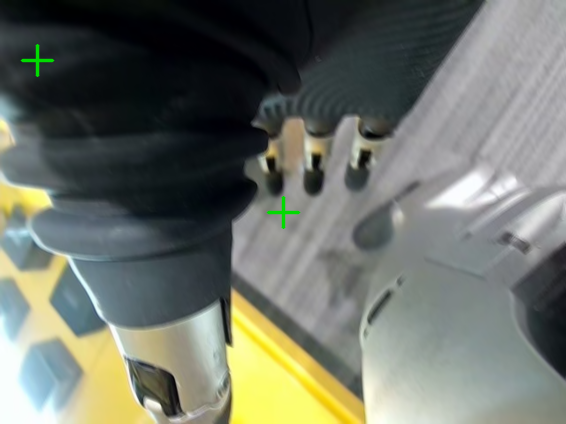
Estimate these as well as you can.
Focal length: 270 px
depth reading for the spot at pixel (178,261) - 3 in.
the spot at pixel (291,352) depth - 17 in.
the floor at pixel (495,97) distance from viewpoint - 20 in.
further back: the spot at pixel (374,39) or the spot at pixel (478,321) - The spot at pixel (478,321).
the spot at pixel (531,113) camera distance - 19 in.
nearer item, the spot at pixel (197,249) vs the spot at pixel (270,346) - The spot at pixel (197,249).
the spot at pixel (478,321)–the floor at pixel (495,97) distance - 23 in.
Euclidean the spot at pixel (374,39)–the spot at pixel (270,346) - 17 in.
